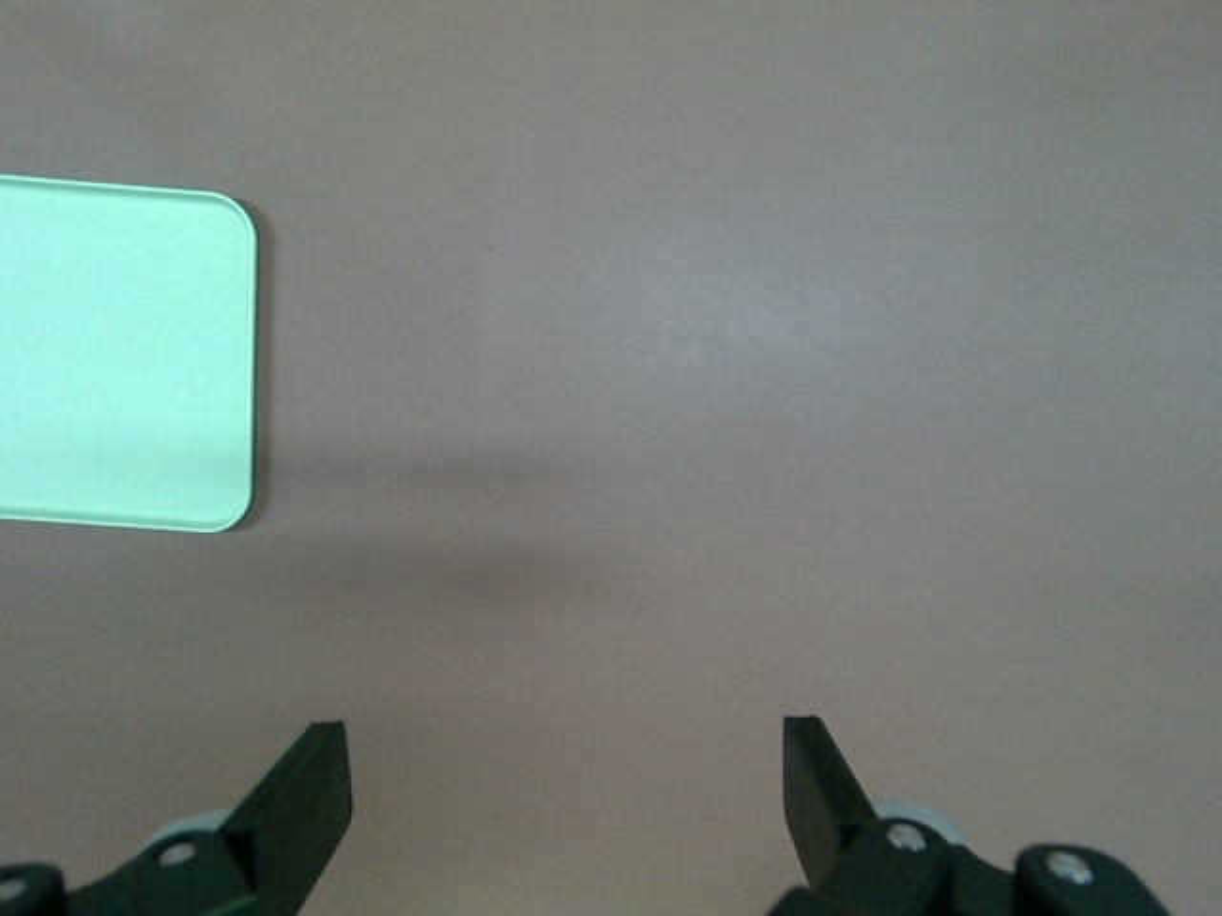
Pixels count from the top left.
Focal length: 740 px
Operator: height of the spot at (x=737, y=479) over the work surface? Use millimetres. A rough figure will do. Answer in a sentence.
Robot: Its height is 0 mm.
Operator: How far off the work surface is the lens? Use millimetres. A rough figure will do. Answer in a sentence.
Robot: It's 591 mm up.
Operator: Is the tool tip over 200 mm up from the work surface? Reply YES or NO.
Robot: YES.
